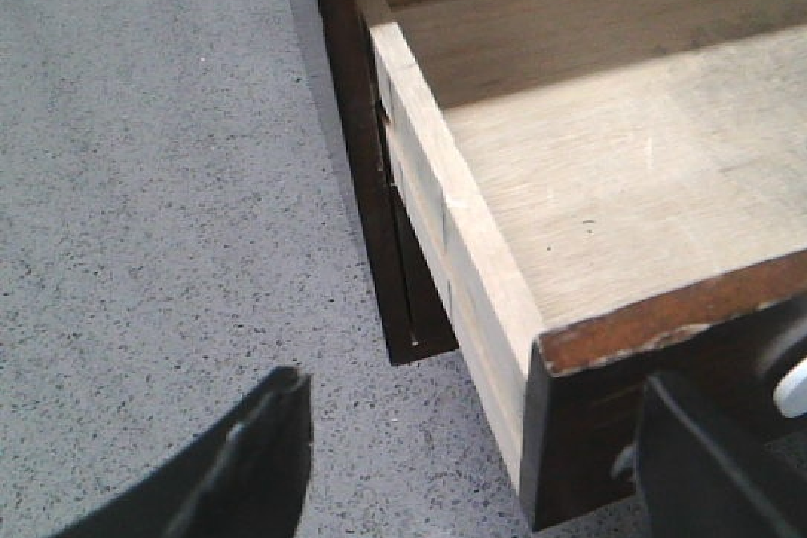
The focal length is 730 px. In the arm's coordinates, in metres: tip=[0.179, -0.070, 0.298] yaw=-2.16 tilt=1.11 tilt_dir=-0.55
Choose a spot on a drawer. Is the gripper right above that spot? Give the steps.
Drawer: pixel (665, 124)
Where the gripper would land: below the image
Gap right in the image ~ 0.068 m
Gap up in the image ~ 0.159 m
Image right, in the arm's axes = (cos(yaw), sin(yaw)) = (cos(-2.16), sin(-2.16)) = (-0.556, -0.831)
Image up, in the arm's axes = (-sin(yaw), cos(yaw)) = (0.831, -0.556)
Move = gap right * image right + gap up * image up = 0.068 * (-0.556, -0.831) + 0.159 * (0.831, -0.556) = (0.094, -0.145) m
Goal = tip + move = (0.179, -0.070) + (0.094, -0.145) = (0.273, -0.215) m
Length of the move = sqrt(0.094**2 + (-0.145)**2) = 0.173 m
Lined up (within 0.02 m)? 0.173 >= 0.02, so no
